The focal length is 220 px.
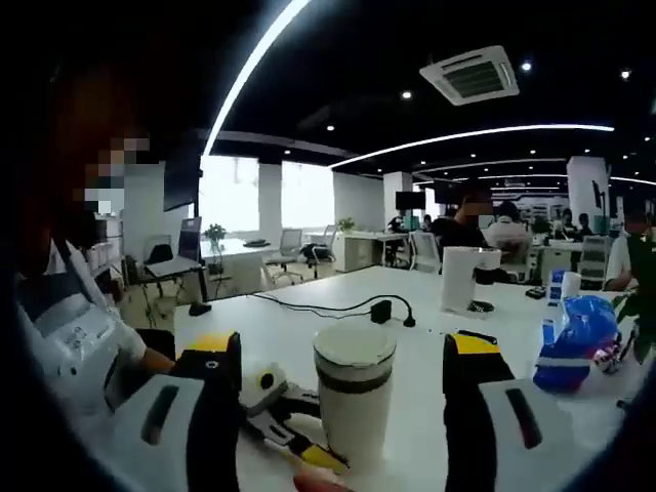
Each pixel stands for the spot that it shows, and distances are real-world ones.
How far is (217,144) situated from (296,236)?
2.918 m

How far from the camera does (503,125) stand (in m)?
2.723

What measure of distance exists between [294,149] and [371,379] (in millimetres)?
5777

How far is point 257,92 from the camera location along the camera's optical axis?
2.571 meters

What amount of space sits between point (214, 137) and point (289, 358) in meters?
4.031

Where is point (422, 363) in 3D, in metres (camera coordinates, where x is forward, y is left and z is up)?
(0.394, -0.184, -0.274)

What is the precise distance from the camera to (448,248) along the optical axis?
25.77 inches

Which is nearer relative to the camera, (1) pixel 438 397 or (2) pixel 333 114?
(1) pixel 438 397

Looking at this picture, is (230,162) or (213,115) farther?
(230,162)

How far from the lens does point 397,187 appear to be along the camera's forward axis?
5914 millimetres

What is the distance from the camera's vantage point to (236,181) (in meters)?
4.594

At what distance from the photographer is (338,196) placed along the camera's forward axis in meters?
6.266

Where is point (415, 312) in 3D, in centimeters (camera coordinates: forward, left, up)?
(67.1, -25.9, -24.8)

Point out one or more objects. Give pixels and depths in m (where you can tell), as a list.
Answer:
- white appliance (462, 279): 0.610 m
- adapter (381, 310): 0.614 m
- white table (308, 317): 0.674 m
- cup (353, 405): 0.123 m
- blue bag (577, 330)

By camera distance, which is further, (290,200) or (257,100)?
(290,200)

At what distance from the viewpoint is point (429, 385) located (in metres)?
0.317

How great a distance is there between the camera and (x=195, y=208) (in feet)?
3.376

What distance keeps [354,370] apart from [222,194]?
512.7 centimetres
